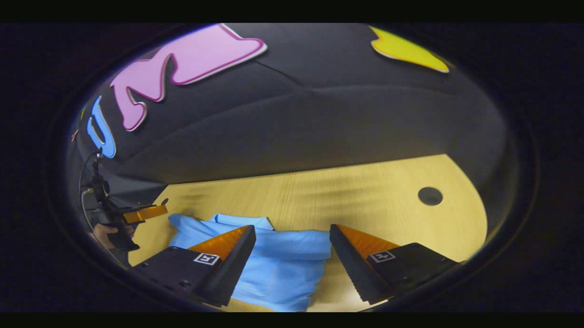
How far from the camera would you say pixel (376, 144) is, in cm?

31.4 centimetres

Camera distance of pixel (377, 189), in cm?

30.5 centimetres

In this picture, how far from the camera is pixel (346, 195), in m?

0.321 metres

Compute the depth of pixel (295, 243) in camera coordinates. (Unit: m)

0.237 metres

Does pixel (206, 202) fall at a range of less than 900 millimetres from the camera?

yep

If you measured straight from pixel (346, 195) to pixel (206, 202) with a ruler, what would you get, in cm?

42.5 centimetres

